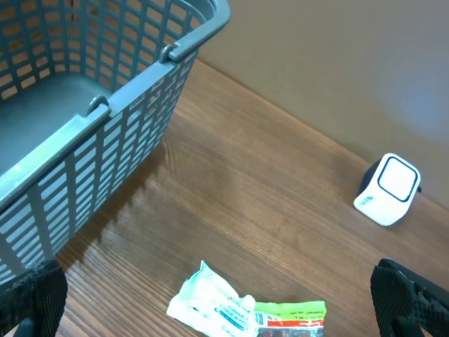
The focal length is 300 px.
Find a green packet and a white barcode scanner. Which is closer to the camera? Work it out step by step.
Green packet: at (287, 319), depth ≈ 42.5 cm
White barcode scanner: at (388, 188), depth ≈ 59.9 cm
Compare the depths: 42.5 < 59.9
Answer: green packet
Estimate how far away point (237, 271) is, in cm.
47.5
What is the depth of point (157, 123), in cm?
41.2
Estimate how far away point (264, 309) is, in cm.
43.2
